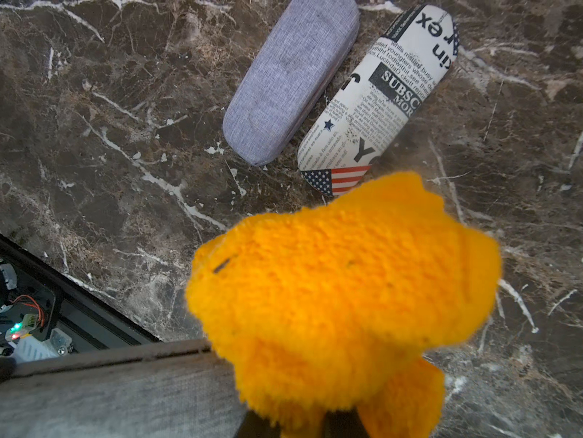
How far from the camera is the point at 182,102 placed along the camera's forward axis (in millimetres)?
286

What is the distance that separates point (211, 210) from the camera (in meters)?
0.278

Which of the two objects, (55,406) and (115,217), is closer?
(55,406)

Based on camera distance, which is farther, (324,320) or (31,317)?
(31,317)

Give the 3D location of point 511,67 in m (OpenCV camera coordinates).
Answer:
(0.184, -0.118, 0.196)

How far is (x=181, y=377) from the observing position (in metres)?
0.096

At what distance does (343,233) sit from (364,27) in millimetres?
245

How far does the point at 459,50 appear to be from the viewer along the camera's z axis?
20.7 centimetres

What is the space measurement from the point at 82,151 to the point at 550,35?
19.96 inches

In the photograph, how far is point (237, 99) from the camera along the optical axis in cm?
22.6

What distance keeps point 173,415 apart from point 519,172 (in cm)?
27.5

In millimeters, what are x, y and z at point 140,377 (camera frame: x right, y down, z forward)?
(-58, 57, 97)

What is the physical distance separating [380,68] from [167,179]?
0.815 ft

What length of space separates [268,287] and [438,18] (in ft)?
0.759

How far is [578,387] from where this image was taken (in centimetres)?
18.8

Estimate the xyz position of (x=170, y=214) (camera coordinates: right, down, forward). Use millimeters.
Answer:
(-141, -5, 294)

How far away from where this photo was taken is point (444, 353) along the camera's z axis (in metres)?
0.215

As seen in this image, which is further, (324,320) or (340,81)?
(340,81)

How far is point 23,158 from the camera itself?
36.3cm

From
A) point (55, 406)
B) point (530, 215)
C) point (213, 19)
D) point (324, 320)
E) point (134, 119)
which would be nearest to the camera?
point (324, 320)

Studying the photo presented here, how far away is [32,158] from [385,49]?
47.1 cm

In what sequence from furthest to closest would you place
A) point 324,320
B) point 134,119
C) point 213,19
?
point 134,119 → point 213,19 → point 324,320

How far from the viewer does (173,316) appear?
11.66 inches
